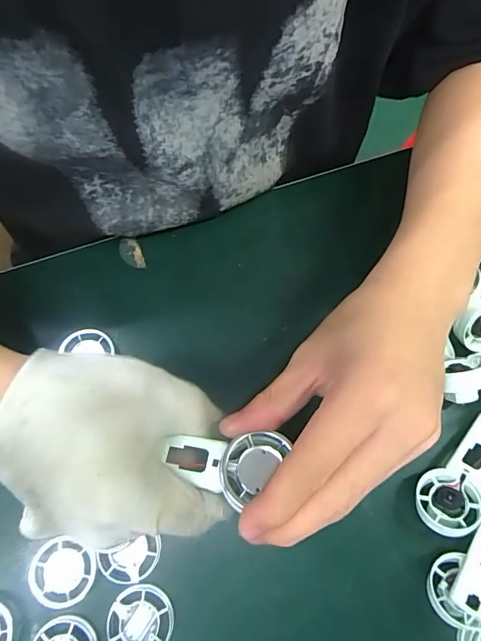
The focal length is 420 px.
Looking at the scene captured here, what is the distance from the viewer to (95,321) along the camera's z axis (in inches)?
12.21

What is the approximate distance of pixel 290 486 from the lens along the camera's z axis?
17.8 centimetres

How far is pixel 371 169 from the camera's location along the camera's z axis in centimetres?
37.9

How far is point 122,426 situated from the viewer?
7.34 inches

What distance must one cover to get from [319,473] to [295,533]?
3.4 cm

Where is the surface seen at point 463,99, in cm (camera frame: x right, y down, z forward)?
(14.9, -14.7, 28.2)

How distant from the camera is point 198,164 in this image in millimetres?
290

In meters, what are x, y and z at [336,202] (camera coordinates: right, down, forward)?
(0.085, -0.105, 0.374)

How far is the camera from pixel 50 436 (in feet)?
0.60

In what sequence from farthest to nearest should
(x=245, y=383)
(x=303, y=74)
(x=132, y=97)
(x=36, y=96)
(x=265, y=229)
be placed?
(x=265, y=229) → (x=245, y=383) → (x=303, y=74) → (x=132, y=97) → (x=36, y=96)

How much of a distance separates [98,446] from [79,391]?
26 mm

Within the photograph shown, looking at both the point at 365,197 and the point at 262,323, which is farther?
the point at 365,197

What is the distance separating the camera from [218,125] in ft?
0.95

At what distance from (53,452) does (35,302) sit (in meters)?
0.17

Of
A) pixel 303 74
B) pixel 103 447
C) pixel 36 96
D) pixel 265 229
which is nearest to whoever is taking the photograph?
pixel 103 447

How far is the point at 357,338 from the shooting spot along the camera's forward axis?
193mm

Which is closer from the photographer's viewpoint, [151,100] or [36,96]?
[36,96]

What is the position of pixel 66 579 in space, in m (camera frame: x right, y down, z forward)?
(-0.107, 0.159, 0.259)

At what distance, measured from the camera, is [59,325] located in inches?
12.08

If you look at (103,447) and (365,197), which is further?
(365,197)

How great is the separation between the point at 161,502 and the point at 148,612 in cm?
12.5

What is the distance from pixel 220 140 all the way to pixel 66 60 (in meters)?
0.12

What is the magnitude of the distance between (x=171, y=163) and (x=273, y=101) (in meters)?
0.09
